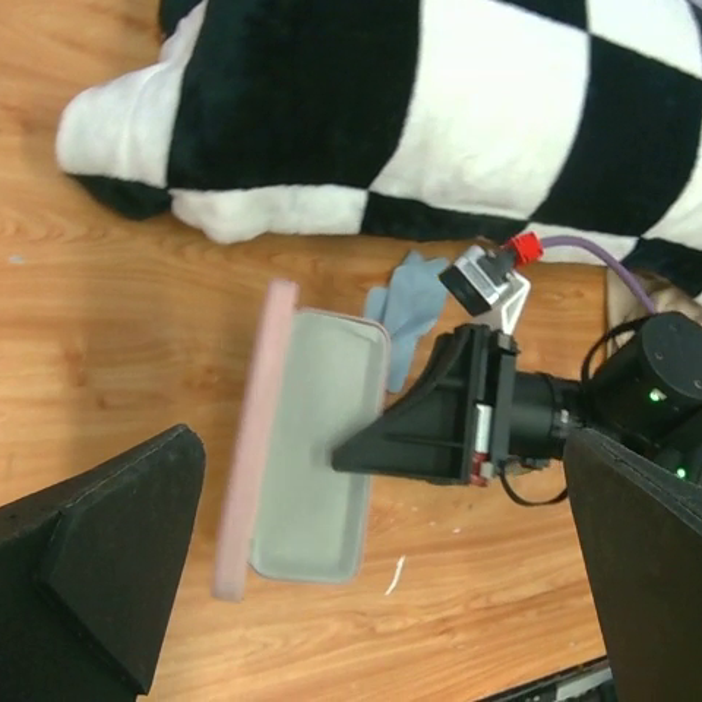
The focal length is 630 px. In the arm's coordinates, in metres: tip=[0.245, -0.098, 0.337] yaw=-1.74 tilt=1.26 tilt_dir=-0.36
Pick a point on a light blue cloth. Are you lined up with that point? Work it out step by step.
Light blue cloth: at (401, 306)
Going straight down, the gripper lands at: (139, 524)
Offset right in the image ≈ 0.196 m
Offset up in the image ≈ 0.201 m
Image right, in the arm's axes = (cos(yaw), sin(yaw)) = (cos(-1.74), sin(-1.74)) = (-0.168, -0.986)
Image up, in the arm's axes = (-sin(yaw), cos(yaw)) = (0.986, -0.168)
Move = offset right × image right + offset up × image up = 0.196 × (-0.168, -0.986) + 0.201 × (0.986, -0.168) = (0.165, -0.227) m
New position = tip + move = (0.245, -0.098) + (0.165, -0.227) = (0.410, -0.325) m
Distance to move = √(0.165² + (-0.227)²) = 0.281 m
Lined up (within 0.02 m)? 0.281 ≥ 0.02, so no
